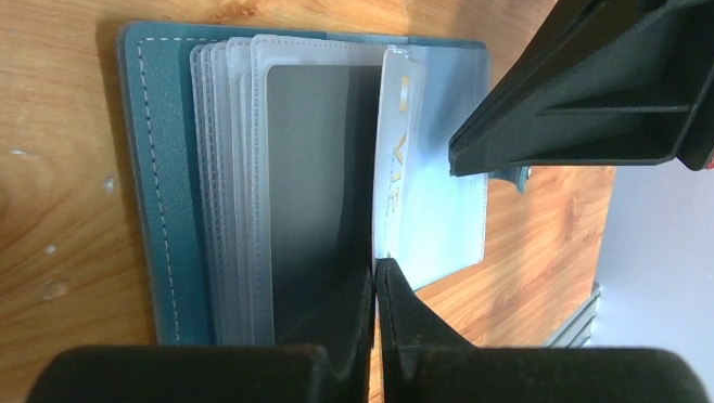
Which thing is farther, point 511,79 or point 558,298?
point 558,298

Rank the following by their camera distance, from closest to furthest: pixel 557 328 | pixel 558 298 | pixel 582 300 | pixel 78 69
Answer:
1. pixel 78 69
2. pixel 558 298
3. pixel 557 328
4. pixel 582 300

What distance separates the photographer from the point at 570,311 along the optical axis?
0.47m

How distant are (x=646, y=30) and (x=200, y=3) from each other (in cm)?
13.1

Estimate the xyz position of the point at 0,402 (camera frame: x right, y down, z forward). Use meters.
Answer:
(-0.069, 0.039, 0.092)

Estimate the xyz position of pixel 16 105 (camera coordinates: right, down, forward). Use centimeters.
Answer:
(-6.0, -1.7, 8.5)

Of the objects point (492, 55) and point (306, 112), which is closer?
point (306, 112)

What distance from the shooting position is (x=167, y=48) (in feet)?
0.33

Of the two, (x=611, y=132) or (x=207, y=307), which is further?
(x=611, y=132)

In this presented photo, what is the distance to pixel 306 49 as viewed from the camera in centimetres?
11.6

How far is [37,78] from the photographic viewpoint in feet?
0.28

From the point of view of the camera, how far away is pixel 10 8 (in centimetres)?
8.2

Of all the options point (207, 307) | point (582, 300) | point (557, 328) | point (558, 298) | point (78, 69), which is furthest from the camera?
point (582, 300)

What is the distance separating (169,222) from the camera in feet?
0.35

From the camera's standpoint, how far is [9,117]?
0.09 metres

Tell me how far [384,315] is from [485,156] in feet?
0.30

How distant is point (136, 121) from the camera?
0.10 metres

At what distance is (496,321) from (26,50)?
11.14 inches

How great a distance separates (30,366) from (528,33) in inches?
10.00

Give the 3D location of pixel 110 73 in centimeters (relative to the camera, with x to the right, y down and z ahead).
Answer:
(-4.9, -2.6, 9.6)

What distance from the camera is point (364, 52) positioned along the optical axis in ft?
0.43

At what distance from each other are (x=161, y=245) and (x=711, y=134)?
17.2 centimetres
